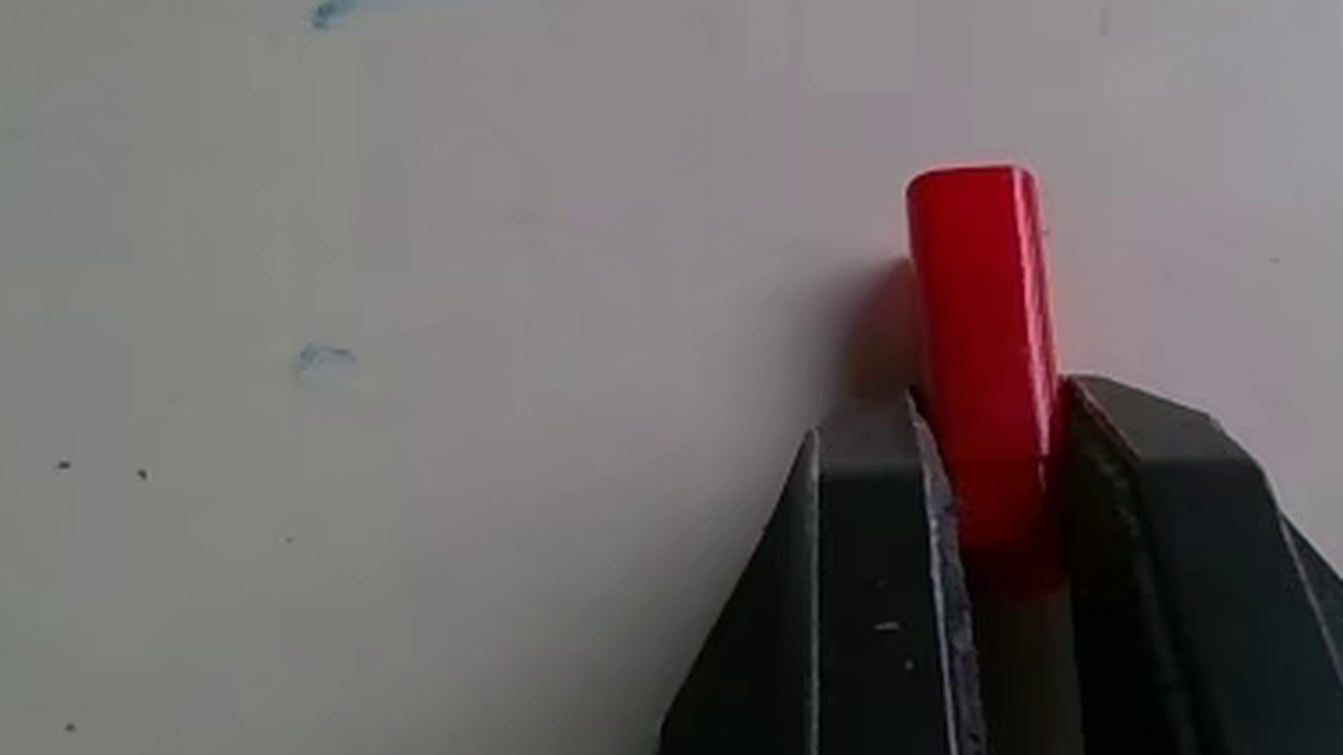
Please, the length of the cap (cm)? roughly 3.1 centimeters
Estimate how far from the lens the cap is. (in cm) roughly 9.7 centimeters
